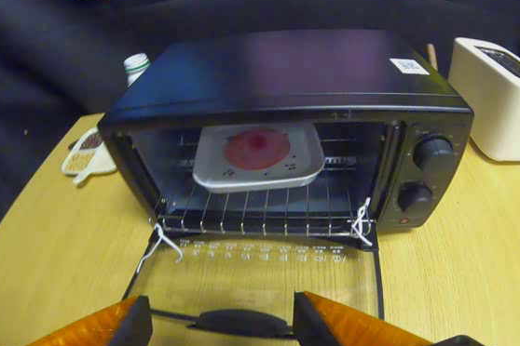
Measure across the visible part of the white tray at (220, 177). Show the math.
Actual size: about 14.8 cm
Edge pixels: (195, 161), (323, 153)
Apparent size = sqrt((323 - 195)^2 + (161 - 153)^2) = 128 px
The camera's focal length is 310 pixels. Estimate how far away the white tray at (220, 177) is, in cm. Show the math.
Distance = focal length * actual size / apparent size = 310 * 14.8 / 128 = 35.8 cm
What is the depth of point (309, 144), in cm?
33.7
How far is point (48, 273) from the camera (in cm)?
37.0
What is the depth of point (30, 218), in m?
0.476
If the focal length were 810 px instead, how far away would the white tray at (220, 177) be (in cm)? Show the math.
Distance = focal length * actual size / apparent size = 810 * 14.8 / 128 = 93.7 cm
